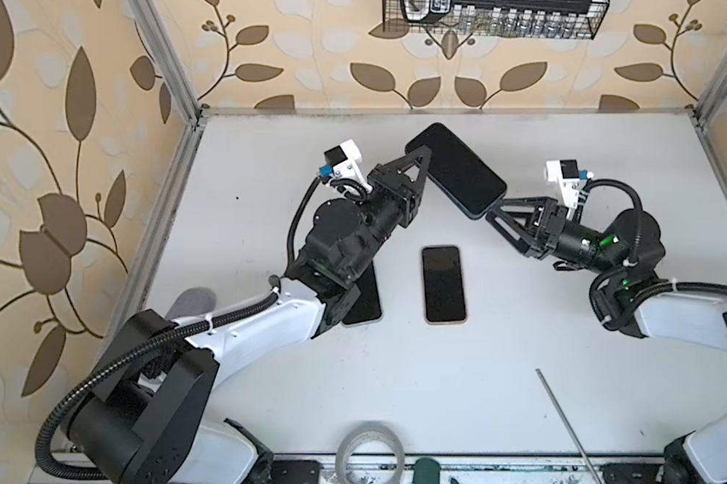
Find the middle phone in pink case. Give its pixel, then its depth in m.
(444, 286), 0.947 m
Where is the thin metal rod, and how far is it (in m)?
(563, 420), 0.812 m
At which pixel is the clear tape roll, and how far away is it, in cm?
(371, 429), 77.4 cm
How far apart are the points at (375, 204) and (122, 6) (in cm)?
68.3
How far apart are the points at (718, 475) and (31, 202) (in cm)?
95.3
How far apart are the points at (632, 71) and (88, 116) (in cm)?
107.0
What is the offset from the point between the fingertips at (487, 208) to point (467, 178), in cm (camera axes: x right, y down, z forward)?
-3.1, -4.4, -2.1
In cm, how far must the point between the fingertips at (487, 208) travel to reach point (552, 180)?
10.3
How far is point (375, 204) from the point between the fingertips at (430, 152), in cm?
12.0
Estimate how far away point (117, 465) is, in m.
0.427
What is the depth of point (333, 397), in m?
1.020
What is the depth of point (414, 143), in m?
0.770
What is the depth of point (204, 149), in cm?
118.2
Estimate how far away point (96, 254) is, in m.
0.922
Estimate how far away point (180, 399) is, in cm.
43.3
